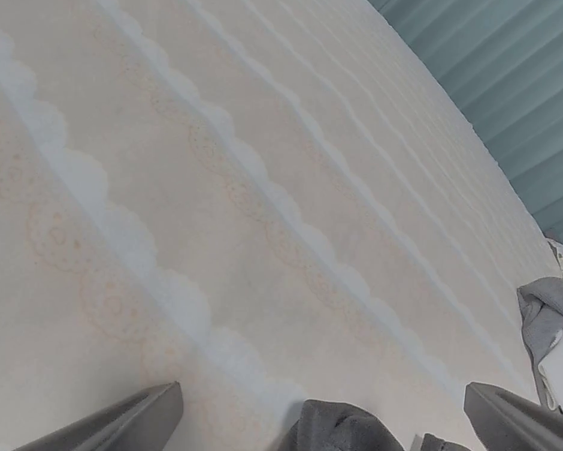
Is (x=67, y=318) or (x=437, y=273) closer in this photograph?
(x=67, y=318)

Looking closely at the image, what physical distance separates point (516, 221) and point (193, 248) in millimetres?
811

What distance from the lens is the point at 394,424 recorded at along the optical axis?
130mm

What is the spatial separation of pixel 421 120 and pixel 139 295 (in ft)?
1.58

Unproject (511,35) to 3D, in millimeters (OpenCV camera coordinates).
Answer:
(927, -812, 963)

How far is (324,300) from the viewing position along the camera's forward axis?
146 millimetres

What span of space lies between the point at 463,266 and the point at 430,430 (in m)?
0.18

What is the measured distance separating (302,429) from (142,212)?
0.10 meters

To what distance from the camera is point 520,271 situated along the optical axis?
0.43 meters

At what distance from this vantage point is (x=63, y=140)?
0.351 ft

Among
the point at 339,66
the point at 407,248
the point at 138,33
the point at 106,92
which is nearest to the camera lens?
the point at 106,92

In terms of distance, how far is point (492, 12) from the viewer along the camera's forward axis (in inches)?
38.08

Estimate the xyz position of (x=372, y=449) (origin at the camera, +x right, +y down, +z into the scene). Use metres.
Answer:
(0.035, 0.092, 0.106)

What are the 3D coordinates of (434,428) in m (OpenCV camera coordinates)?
(0.085, 0.116, 0.143)

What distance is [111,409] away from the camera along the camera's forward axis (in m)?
0.07

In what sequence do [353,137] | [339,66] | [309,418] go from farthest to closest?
[339,66] → [353,137] → [309,418]

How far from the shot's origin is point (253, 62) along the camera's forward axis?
21.4 centimetres

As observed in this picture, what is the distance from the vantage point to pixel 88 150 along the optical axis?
0.11m

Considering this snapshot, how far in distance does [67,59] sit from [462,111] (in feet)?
4.91

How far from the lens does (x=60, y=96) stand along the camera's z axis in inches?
4.46

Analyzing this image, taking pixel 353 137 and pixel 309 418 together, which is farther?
pixel 353 137

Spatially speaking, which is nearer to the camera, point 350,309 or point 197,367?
point 197,367

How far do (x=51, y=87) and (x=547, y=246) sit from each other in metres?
1.34
